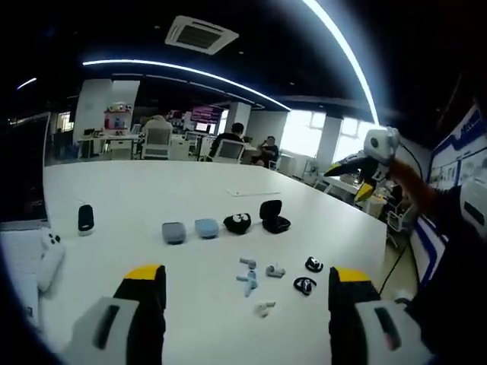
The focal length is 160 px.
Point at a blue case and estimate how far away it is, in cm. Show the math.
Pixel: (205, 227)
Edges: (206, 219), (206, 238)
Size in the image = 238 - 219 = 19 px
True size: about 4.3 cm
Distance = focal length * true size / size in the image = 160 * 4.3 / 19 = 36.2 cm
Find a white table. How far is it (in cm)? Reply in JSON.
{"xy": [152, 190], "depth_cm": 49.4}
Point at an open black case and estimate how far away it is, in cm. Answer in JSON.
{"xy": [273, 216], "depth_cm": 46.7}
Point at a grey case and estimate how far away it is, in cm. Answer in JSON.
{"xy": [174, 232], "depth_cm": 29.6}
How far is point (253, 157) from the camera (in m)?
3.72
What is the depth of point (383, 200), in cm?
166.7
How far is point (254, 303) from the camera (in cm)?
20.4
